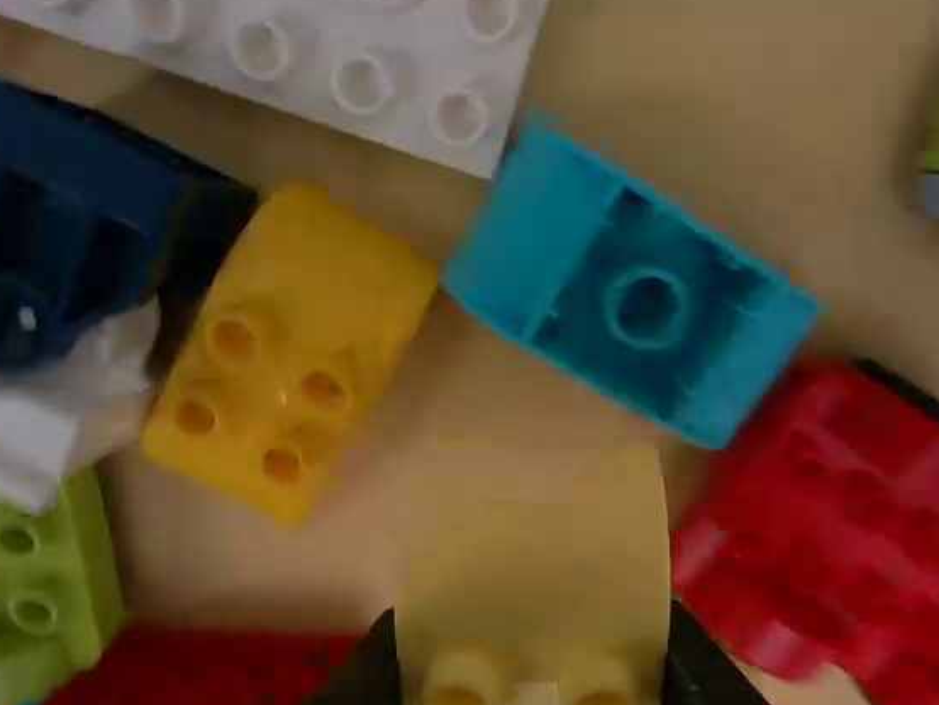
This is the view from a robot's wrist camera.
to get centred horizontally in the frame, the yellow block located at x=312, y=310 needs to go right.
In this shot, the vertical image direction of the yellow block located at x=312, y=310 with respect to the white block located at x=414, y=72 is down.
